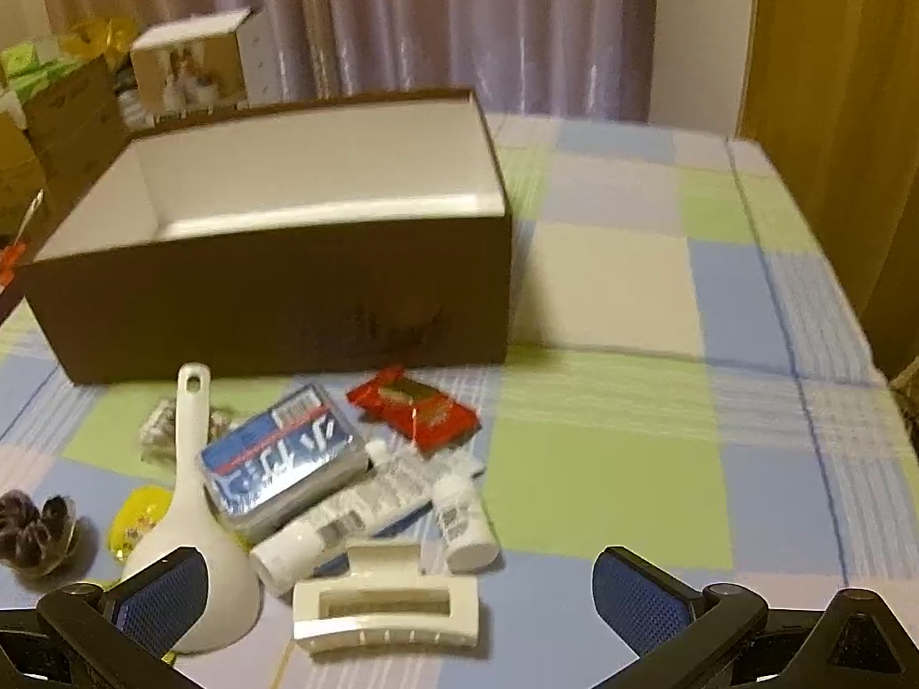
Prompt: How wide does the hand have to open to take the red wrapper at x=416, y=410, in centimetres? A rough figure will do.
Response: 3 centimetres or so.

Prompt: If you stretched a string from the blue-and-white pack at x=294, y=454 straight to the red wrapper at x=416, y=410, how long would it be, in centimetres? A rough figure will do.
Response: Close to 8 centimetres.

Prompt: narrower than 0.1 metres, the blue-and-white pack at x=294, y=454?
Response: Yes.

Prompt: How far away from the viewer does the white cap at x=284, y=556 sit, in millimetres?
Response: Close to 291 millimetres.

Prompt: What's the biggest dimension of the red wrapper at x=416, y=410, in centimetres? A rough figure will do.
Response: My estimate is 7 centimetres.

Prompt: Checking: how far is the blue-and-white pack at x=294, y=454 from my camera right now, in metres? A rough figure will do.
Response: About 0.32 metres.

